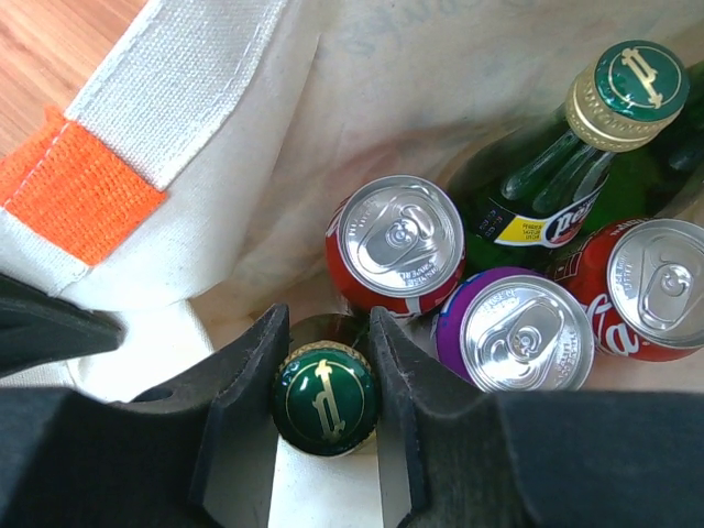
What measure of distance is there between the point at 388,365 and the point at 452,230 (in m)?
0.101

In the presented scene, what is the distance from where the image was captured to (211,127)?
0.124 meters

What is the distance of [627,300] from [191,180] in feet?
0.574

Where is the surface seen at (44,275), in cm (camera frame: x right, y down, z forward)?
(-9.9, 0.5, 13.8)

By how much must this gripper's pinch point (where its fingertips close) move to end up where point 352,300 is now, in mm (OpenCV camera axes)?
(8, -2, 41)

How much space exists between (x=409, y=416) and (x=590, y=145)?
111 mm

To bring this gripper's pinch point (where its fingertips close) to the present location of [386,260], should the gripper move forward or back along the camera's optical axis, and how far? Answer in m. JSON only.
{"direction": "forward", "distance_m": 0.031}

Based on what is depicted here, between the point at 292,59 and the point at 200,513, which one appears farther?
the point at 292,59

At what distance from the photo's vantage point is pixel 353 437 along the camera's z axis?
101mm

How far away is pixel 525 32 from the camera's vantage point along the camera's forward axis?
16.8 centimetres

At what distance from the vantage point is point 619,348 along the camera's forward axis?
184mm

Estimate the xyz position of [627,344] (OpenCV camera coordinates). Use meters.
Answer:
(0.119, 0.036, 0.180)

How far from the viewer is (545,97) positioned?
201mm

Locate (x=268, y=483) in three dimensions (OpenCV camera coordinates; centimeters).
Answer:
(-2.2, 6.1, 11.6)

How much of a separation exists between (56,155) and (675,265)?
0.224 metres

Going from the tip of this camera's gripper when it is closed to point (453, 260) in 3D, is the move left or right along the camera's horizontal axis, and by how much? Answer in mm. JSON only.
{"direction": "right", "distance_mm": 51}

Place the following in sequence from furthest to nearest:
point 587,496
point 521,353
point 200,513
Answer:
point 521,353, point 200,513, point 587,496

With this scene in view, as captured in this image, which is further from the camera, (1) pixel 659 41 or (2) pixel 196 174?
(1) pixel 659 41

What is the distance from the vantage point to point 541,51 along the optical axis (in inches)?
6.95

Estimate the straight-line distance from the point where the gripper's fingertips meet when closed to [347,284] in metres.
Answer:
0.040

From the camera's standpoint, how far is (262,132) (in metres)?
0.146

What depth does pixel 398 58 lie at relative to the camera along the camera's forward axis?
0.548 ft

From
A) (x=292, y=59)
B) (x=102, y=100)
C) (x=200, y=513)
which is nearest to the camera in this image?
(x=200, y=513)

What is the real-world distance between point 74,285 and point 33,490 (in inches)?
5.02

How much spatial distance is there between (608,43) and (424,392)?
0.176 metres

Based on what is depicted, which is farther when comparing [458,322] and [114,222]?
[458,322]

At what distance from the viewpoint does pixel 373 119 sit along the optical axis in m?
0.195
